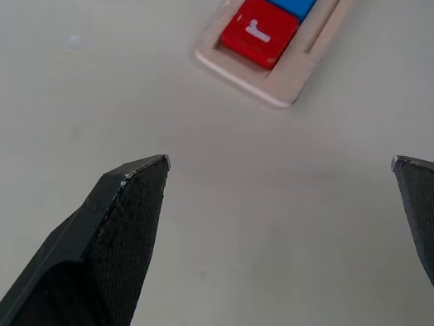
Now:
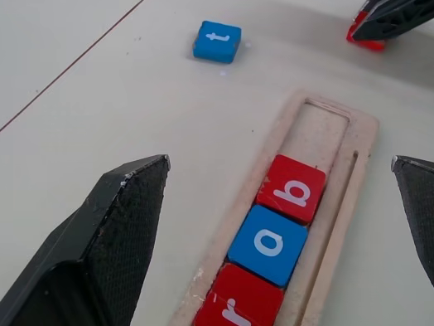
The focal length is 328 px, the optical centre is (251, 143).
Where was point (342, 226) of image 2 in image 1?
out of view
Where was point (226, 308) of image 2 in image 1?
[249, 27]
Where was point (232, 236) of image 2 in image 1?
out of view
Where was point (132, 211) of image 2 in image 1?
on the gripper
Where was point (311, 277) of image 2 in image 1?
[324, 21]
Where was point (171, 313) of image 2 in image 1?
[200, 34]
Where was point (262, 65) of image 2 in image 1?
out of view
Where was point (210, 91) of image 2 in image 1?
out of view
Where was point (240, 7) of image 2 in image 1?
out of view
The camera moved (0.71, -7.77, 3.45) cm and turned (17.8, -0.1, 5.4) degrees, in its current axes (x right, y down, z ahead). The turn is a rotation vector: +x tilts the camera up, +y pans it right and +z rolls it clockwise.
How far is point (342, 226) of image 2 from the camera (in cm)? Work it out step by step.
Same point in image 1: out of view, so can't triangulate
Estimated depth ≈ 17.2 cm
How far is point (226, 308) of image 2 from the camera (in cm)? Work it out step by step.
Same point in image 1: (249, 27)
Lens distortion: small
Corrected for the turn = (249, 27) rotated by (-17.8, 0.1, -5.4) degrees = (244, 134)
Parallax in y = 134 - 308 = -174 px
Pixels from centre = 134 - 143 = -9 px
Depth = (focal length · move down - pixels from centre · move ahead) / parallax = (328 · (-7.77) - (-9) · 3.45) / (-174) = (-2548.56 - (-31.05)) / (-174) = -2517.51 / (-174) = 14.5 cm
